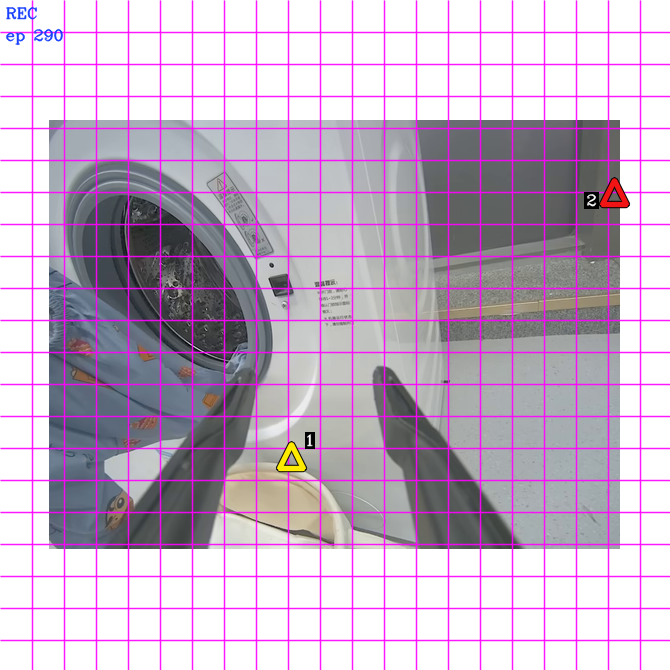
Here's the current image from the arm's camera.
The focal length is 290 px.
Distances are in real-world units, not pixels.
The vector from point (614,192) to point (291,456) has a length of 116.6cm.
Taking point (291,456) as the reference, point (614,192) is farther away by 43.4cm.
